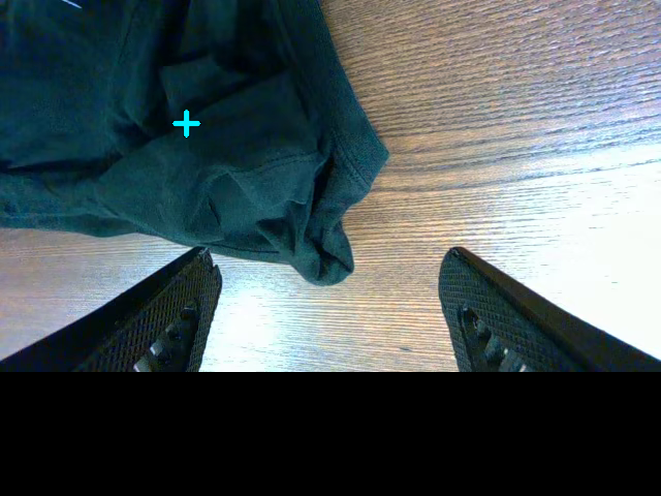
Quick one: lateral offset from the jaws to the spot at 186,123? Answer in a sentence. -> The left-right offset of the spot at 186,123 with respect to the end effector is 7.9 cm to the left.
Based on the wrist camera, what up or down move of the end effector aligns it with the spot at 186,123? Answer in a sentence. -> The up/down move of the end effector in its own frame that lines it up with the spot at 186,123 is 2.5 cm up.
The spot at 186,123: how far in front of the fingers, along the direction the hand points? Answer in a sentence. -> Only counting the approach direction, the spot at 186,123 is forward of the fingertip plane by 11.1 cm.
